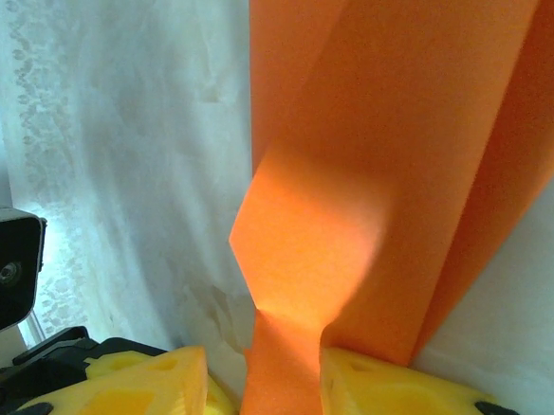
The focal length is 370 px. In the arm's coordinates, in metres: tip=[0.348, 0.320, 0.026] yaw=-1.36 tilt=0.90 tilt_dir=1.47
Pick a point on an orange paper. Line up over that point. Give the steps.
Orange paper: pixel (378, 89)
Going straight down, the gripper lands at: (285, 356)
Error right in the picture ≈ 0.022 m
Error up in the picture ≈ 0.064 m
Picture right, in the arm's axes = (cos(yaw), sin(yaw)) = (cos(-1.36), sin(-1.36)) = (0.209, -0.978)
Picture up, in the arm's axes = (-sin(yaw), cos(yaw)) = (0.978, 0.209)
Move = error right · picture right + error up · picture up = 0.022 · (0.209, -0.978) + 0.064 · (0.978, 0.209) = (0.067, -0.008) m
New position = tip + move = (0.348, 0.320) + (0.067, -0.008) = (0.415, 0.312) m
Length of the move = √(0.067² + (-0.008)²) = 0.067 m
Lined up already (within 0.02 m)? 0.067 ≥ 0.02, so no
